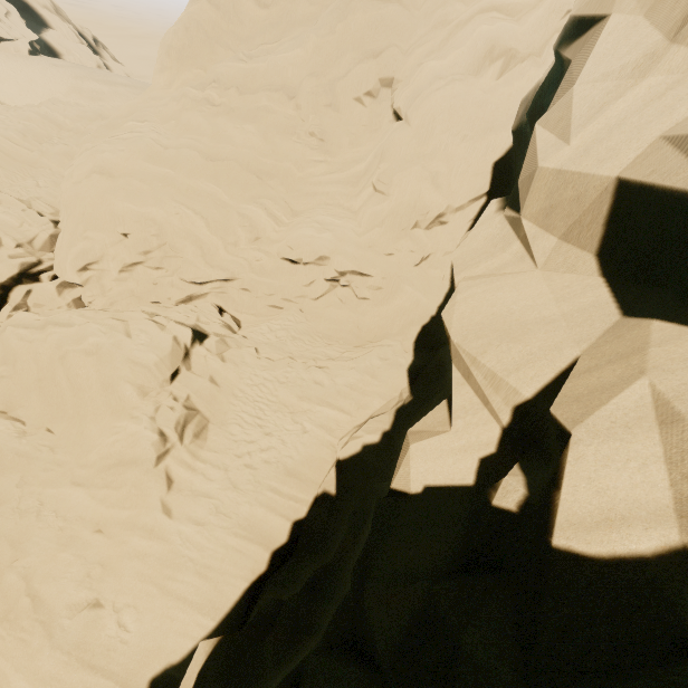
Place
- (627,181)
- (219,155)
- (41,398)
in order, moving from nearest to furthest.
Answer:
(627,181) < (41,398) < (219,155)

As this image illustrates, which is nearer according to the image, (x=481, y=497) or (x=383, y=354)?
(x=481, y=497)

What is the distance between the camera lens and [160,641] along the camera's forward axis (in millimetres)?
8365

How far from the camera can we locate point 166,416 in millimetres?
10538

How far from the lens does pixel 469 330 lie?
4.10 meters

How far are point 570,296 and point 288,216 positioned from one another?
15284mm

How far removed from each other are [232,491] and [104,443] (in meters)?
4.17

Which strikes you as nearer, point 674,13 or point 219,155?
point 674,13

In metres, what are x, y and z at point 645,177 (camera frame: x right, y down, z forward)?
(2.53, -1.40, 3.03)

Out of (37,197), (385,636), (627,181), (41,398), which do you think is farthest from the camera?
(37,197)

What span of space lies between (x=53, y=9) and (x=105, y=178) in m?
103

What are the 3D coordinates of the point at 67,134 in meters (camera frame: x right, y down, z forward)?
(-19.08, -14.45, 24.59)

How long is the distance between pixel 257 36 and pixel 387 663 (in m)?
24.8

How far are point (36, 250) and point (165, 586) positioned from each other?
18.3 metres

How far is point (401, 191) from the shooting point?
46.8ft

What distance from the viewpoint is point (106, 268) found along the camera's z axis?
17276 millimetres

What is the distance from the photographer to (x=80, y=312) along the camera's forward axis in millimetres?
12173

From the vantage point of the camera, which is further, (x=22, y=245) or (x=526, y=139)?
(x=22, y=245)

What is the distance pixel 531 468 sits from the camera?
105 inches

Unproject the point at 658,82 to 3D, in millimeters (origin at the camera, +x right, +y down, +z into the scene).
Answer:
(3005, -2502, 3461)

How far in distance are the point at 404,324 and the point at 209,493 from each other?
1001cm

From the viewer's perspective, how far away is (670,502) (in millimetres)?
1713

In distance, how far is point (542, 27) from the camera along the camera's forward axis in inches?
488
